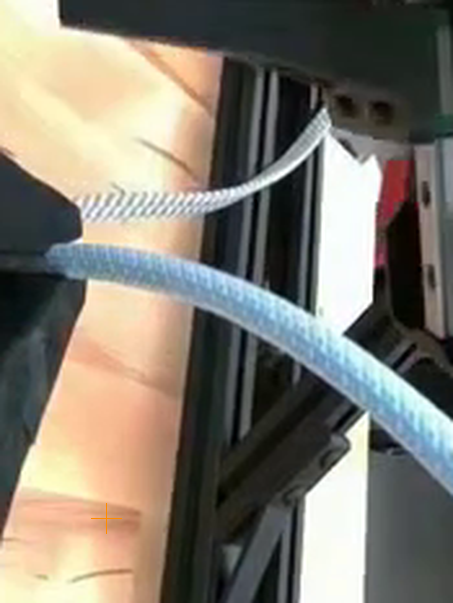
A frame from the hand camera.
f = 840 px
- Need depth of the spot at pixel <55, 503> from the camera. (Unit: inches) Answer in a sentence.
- That's 11.4 inches.
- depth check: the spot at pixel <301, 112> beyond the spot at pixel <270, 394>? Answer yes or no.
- yes
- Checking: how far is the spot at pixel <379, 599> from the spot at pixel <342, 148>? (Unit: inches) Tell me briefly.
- Estimated: 80.2 inches.
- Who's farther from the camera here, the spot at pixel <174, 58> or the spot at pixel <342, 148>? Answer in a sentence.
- The spot at pixel <342, 148> is the farther one.
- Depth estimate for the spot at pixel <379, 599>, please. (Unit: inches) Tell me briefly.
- 91.5 inches, roughly.
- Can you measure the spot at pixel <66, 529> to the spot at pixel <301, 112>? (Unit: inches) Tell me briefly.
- Roughly 8.9 inches.
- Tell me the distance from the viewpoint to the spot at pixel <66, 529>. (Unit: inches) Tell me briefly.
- Approximately 11.6 inches.
